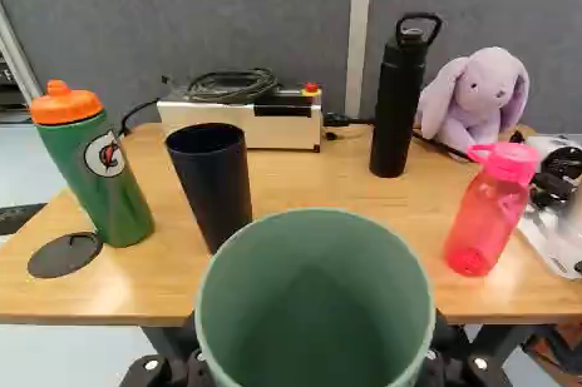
Question: Tell me the distance between the camera and the green bottle seen at (77, 132). Give it in mm. No need to be exact.
Answer: about 336 mm

Question: Could you tell me how long the green bottle seen at (77, 132) is in the real world (mm)? No need to be exact.
Answer: about 221 mm

Question: Which is nearest the camera out of the green cup seen at (316, 318) and the plush toy seen at (476, 99)?
Answer: the green cup

Question: How far is the black tumbler seen at (205, 157) located from the green cup seen at (316, 318) (mm)? No need to be exact.
Answer: about 237 mm

